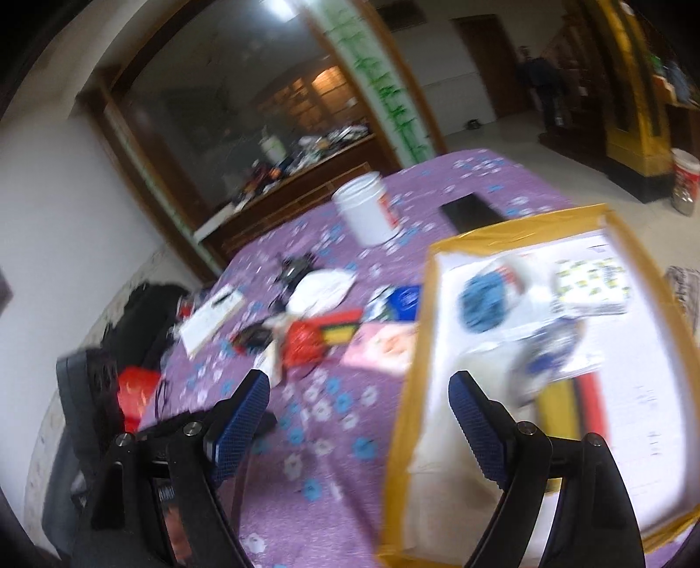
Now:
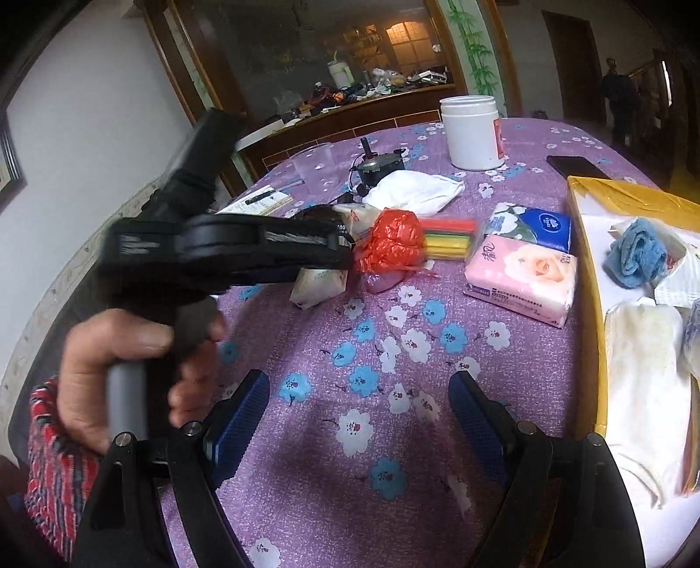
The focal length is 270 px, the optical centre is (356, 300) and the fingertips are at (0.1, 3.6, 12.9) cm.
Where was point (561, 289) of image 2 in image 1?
[403, 358]
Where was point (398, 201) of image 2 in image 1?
[309, 303]
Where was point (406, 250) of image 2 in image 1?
[308, 349]
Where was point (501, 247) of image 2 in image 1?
[367, 333]
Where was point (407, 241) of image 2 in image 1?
[308, 343]
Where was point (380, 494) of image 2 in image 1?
[308, 498]
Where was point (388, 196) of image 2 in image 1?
[301, 302]
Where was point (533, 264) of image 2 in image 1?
[386, 343]
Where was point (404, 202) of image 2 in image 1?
[314, 302]
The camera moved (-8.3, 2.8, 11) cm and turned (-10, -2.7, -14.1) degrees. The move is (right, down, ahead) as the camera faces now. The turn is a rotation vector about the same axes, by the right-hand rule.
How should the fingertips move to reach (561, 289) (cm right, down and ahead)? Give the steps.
Match in image 1: (403, 358)
Lens distortion: too large to triangulate
Depth by eye ≈ 13.2 cm
Right of the camera ≈ 12.7 cm
Down from the camera ≈ -0.7 cm
Offset = (right, down, depth) - fingertips = (12.7, -0.7, 13.2) - (0.1, 3.6, 12.9) = (12.6, -4.3, 0.3) cm
Would closing now pinch that exact spot? no
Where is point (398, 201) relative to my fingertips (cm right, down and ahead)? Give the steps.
Match in image 1: (309, 303)
Lens distortion: small
Corrected for the turn = (309, 303) rotated by (10, 2.7, 14.1) degrees = (328, 246)
Shift in x = 328 - 398 = -70 px
Pixels from centre = 328 - 356 = -28 px
Depth = (focal length · move right - pixels from centre · move ahead) / shift = (270 · (-8.3) - (-28) · 11) / (-70) = (-2241 - (-308)) / (-70) = -1933 / (-70) = 27.6 cm
Right of the camera ≈ 4.5 cm
Down from the camera ≈ -10.8 cm
Offset = (right, down, depth) - fingertips = (4.5, -10.8, 27.6) - (0.1, 3.6, 12.9) = (4.4, -14.4, 14.7) cm
Would closing now pinch that exact spot? no
